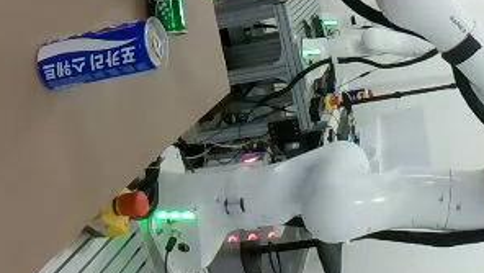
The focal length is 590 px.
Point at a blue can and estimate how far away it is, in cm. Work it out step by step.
Position in the image: (129, 48)
Opposite edges: (97, 31), (108, 78)
Size in pixels = √((108 - 97)² + (78 - 31)²) = 48 px
Actual size ≈ 4.8 cm
Distance = focal length × actual size / size in pixels = 590 × 4.8 / 48 = 59.0 cm
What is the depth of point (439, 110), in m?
4.09
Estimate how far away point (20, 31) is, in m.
0.56
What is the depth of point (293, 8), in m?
2.71
